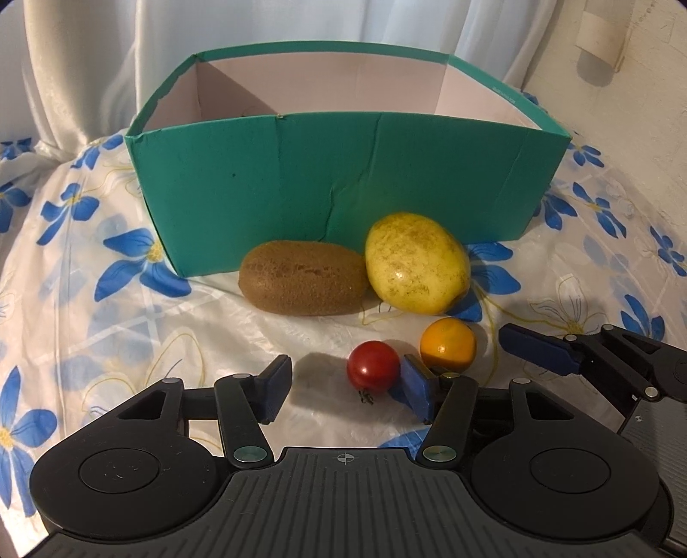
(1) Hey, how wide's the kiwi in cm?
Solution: 4.2 centimeters.
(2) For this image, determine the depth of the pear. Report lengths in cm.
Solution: 16.3 centimeters.
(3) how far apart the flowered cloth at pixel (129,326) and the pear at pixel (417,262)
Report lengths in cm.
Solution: 17.9 centimeters.
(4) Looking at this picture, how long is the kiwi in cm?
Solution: 7.3 centimeters.
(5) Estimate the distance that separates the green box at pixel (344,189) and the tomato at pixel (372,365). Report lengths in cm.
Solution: 9.5 centimeters.
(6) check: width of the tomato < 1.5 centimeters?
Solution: No.
